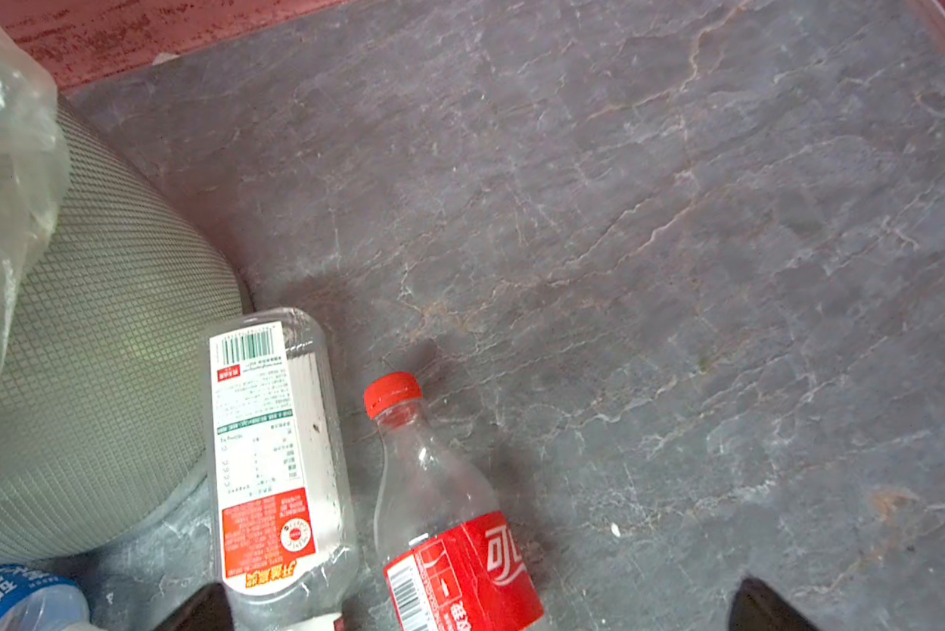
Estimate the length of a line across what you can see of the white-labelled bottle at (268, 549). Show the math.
Physical size ≈ 6.2 cm
Endpoints: (219, 553), (357, 544)
Apparent size = √((357 - 219)² + (553 - 544)²) = 138 px
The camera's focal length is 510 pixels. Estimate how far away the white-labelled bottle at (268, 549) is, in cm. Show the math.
Depth = focal length · physical size / apparent size = 510 · 6.2 / 138 = 22.9 cm
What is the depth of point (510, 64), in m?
0.389
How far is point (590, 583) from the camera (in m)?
0.257
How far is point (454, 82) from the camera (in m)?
0.393
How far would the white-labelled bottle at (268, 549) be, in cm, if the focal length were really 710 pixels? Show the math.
Depth = focal length · physical size / apparent size = 710 · 6.2 / 138 = 31.9 cm
